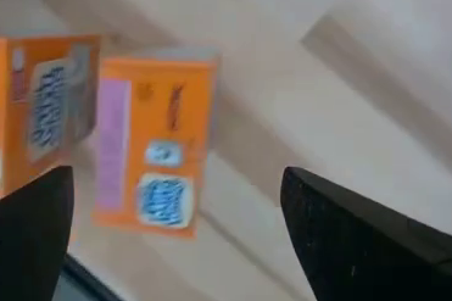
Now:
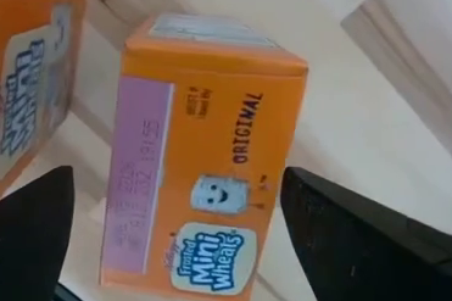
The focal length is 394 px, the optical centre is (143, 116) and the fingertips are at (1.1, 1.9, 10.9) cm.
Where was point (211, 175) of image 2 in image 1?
[157, 140]
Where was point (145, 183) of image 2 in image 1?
[117, 147]
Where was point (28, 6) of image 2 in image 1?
[50, 44]
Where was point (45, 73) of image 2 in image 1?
[66, 92]
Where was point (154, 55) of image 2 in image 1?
[117, 63]
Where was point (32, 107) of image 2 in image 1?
[57, 115]
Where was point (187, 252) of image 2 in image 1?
[146, 196]
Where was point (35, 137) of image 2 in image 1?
[62, 139]
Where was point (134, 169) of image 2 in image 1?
[111, 139]
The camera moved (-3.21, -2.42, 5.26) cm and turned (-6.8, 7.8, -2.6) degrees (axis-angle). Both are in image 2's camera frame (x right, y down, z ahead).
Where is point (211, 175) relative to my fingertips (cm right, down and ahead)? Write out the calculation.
Match in image 1: (157, 140)
Lens distortion: small
Corrected for the turn = (157, 140) rotated by (6.8, -7.8, 2.6) degrees = (103, 93)
Disparity in x = 103 - 211 = -108 px
Pixels from centre = 103 - 143 = -40 px
Depth = (focal length * move right - pixels from centre * move ahead) / disparity = (394 * (-3.21) - (-40) * 5.26) / (-108) = (-1264.74 - (-210.4)) / (-108) = -1054.34 / (-108) = 9.8 cm
Right of the camera = (x - centre x) * depth / focal length = (211 - 143) * 9.8 / 394 = 1.7 cm
Down from the camera = (y - centre y) * depth / focal length = (175 - 116) * 9.8 / 394 = 1.5 cm
From the fingertips = (right, down, depth) - fingertips = (1.7, 1.5, 9.8) - (1.1, 1.9, 10.9) = (0.6, -0.4, -1.1) cm
If I closed now, would that point be between the fingertips? yes
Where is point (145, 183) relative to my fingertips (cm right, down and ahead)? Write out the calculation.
Match in image 1: (117, 147)
Lens distortion: small
Corrected for the turn = (117, 147) rotated by (6.8, -7.8, 2.6) degrees = (62, 98)
Disparity in y = 98 - 183 = -85 px
Pixels from centre = 98 - 116 = -18 px
Depth = (focal length * move down - pixels from centre * move ahead) / disparity = (394 * (-2.42) - (-18) * 5.26) / (-85) = (-953.48 - (-94.68)) / (-85) = -858.8 / (-85) = 10.1 cm
Right of the camera = (x - centre x) * depth / focal length = (145 - 143) * 10.1 / 394 = 0.1 cm
Down from the camera = (y - centre y) * depth / focal length = (183 - 116) * 10.1 / 394 = 1.7 cm
From the fingertips = (right, down, depth) - fingertips = (0.1, 1.7, 10.1) - (1.1, 1.9, 10.9) = (-1.0, -0.2, -0.8) cm
If I closed now, would that point be between the fingertips? yes
